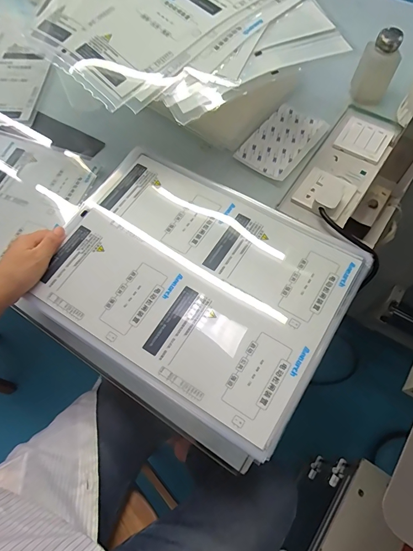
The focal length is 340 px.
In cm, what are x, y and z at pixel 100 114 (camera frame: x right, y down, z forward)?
(-34.8, -52.2, 114.3)

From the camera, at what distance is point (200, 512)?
48.6 centimetres

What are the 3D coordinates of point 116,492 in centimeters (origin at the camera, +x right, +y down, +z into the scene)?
(-13.1, 31.5, 46.6)

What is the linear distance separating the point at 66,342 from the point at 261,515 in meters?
0.378

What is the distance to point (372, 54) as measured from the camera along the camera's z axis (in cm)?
66.1

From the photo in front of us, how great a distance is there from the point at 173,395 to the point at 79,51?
20.57 inches

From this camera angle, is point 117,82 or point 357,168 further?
point 357,168

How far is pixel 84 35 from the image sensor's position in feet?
1.757

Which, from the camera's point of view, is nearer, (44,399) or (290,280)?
(290,280)

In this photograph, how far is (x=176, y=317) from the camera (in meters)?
0.423

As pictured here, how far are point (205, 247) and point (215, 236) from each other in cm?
2.3

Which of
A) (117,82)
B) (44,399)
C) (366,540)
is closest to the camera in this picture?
(117,82)

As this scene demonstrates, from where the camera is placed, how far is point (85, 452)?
45.7 cm

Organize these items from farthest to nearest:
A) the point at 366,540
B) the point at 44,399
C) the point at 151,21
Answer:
the point at 44,399 → the point at 366,540 → the point at 151,21

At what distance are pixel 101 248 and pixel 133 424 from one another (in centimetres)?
31.1

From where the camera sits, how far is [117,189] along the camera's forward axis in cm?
52.0

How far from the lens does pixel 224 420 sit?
368 mm

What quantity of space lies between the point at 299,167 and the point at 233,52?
0.219 meters

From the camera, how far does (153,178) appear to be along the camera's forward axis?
0.533m

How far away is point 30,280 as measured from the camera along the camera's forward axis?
437 millimetres

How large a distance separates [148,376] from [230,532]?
0.892 feet

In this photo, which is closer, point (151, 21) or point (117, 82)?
point (117, 82)

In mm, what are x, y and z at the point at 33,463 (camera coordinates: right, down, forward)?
(-244, 265, 450)
